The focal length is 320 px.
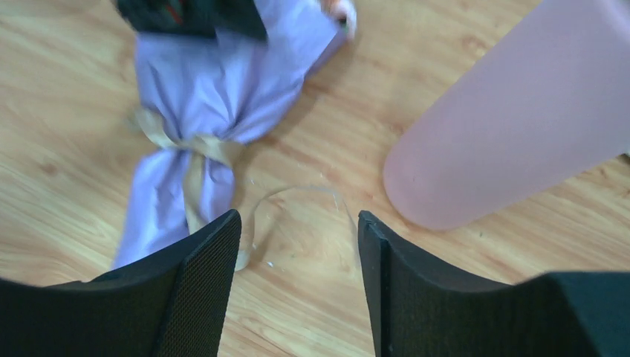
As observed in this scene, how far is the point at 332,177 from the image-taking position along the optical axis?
1.279 ft

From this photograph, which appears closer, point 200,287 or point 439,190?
point 200,287

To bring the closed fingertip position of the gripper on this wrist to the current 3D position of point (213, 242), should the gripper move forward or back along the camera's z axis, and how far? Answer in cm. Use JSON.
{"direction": "back", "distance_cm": 4.3}

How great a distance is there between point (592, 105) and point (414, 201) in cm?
18.6

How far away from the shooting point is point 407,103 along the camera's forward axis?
432mm

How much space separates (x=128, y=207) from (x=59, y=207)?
9.5 cm

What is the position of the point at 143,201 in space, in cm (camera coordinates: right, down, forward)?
(-16.8, 2.4, 31.7)

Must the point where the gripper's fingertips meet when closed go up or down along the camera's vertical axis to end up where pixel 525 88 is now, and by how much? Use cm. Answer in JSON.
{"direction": "up", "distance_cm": 6.9}

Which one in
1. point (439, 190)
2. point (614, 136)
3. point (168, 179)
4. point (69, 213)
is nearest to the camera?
point (614, 136)

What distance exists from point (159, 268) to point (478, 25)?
0.562 m

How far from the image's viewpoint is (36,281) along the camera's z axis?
0.328 meters

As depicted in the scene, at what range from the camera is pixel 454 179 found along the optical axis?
0.261m

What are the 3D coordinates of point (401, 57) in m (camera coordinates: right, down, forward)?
(0.128, -0.170, 0.454)

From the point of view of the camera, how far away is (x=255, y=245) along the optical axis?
357 mm

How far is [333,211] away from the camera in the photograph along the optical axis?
0.377 metres

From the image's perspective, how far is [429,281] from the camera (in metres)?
0.068

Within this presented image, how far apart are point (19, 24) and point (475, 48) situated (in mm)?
633

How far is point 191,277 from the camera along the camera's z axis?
0.086 metres

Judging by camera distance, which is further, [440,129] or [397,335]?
[440,129]

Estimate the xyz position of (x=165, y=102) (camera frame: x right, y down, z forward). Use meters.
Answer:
(-0.160, -0.081, 0.346)

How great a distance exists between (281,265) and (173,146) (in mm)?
171

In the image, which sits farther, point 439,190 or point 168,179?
point 168,179

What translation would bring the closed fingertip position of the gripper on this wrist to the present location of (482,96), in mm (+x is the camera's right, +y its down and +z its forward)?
(118, -72, 59)

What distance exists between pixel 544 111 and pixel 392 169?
0.606ft

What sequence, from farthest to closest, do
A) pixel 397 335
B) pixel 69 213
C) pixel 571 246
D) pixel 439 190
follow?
1. pixel 571 246
2. pixel 69 213
3. pixel 439 190
4. pixel 397 335

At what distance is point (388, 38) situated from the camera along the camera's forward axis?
46.3 cm

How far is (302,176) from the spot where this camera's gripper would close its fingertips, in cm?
23.8
